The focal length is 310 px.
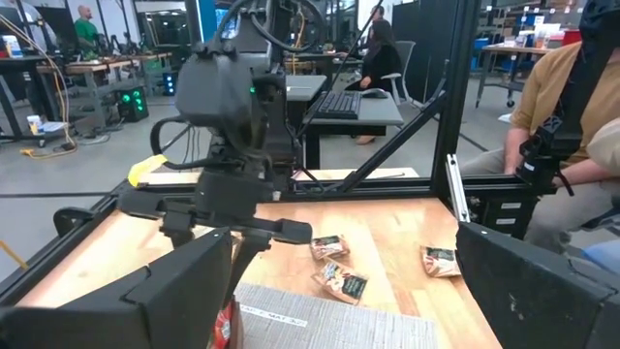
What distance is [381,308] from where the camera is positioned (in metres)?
0.43

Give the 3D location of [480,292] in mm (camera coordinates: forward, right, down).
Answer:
(91, 49, 34)

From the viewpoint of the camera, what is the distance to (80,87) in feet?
13.82

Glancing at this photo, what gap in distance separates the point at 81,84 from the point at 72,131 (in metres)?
0.65

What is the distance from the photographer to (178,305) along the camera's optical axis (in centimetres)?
7.1

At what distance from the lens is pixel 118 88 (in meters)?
4.45

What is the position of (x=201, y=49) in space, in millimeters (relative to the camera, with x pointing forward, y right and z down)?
(252, -89, -103)

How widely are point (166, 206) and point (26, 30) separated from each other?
4.89 m

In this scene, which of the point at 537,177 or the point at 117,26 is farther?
the point at 117,26

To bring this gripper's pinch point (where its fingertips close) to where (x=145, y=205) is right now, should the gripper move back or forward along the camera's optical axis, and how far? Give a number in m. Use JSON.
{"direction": "forward", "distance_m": 0.167}

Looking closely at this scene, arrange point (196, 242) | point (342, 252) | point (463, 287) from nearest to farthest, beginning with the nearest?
point (196, 242) < point (463, 287) < point (342, 252)

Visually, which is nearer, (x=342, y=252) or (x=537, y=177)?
(x=342, y=252)

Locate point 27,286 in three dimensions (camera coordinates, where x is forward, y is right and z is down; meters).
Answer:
(0.460, -0.422, 0.161)

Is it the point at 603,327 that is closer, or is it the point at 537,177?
the point at 603,327

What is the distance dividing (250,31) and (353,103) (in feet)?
3.16

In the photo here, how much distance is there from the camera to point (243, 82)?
254mm

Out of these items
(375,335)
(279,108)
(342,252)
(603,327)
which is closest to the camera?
(603,327)

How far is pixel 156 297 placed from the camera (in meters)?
0.06

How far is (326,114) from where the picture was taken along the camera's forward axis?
45.19 inches

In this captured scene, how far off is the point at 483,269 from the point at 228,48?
24.5 cm

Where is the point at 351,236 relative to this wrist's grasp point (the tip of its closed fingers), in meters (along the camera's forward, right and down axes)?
(0.477, 0.062, 0.089)

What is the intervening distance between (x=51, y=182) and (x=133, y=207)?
138.34 inches

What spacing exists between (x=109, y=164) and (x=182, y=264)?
391.5cm

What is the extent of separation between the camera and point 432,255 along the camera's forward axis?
52.3 centimetres

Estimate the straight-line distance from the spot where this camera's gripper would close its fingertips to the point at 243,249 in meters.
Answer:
0.21

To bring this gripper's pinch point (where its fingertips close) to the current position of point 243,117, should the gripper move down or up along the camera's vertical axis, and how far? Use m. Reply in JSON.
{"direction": "up", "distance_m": 0.068}

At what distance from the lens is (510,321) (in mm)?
80
